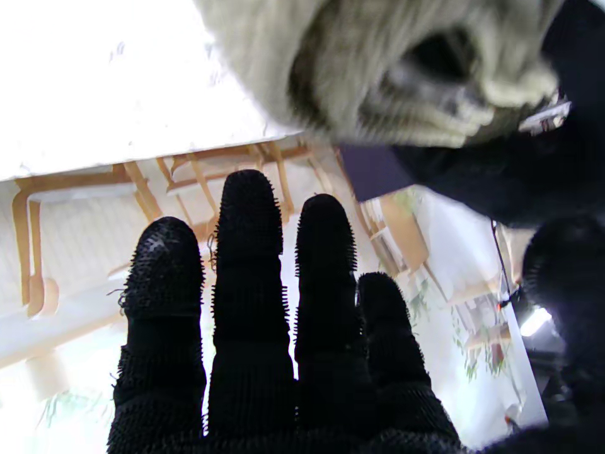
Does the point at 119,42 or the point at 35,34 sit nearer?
the point at 35,34

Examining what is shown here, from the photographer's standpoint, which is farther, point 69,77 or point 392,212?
point 392,212

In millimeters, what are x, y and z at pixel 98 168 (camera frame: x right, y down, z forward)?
(-281, -82, 497)

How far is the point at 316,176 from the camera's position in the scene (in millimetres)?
764

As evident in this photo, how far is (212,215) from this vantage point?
1.923ft

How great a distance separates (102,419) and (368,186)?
1.339ft

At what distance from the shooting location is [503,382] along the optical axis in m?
1.06

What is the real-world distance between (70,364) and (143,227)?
0.626ft

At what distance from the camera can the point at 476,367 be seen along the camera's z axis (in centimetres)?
97.4

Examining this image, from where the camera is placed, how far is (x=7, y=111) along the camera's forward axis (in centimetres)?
25.9

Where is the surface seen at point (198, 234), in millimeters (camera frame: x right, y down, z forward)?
(-164, 12, 561)

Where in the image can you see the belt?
[386, 69]

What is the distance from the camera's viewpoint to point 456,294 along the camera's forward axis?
0.99 meters

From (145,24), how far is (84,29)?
3.3cm

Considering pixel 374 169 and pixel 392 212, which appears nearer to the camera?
pixel 374 169

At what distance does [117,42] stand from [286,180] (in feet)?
1.60

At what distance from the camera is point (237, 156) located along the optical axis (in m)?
0.65

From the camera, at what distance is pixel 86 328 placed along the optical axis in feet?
1.41
